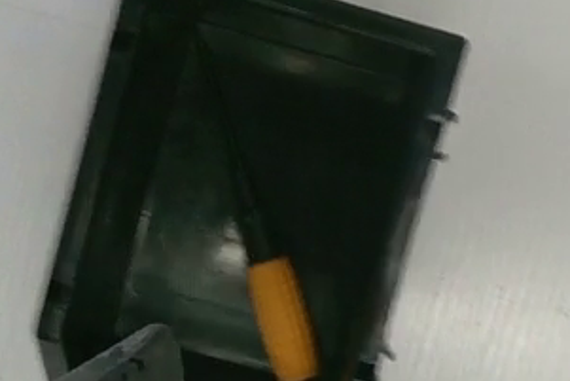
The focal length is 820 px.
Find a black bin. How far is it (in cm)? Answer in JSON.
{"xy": [338, 74], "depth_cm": 35.7}
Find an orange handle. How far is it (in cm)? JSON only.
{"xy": [275, 289], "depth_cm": 34.4}
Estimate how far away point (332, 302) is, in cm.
36.6
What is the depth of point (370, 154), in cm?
36.2
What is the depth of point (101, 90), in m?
0.281
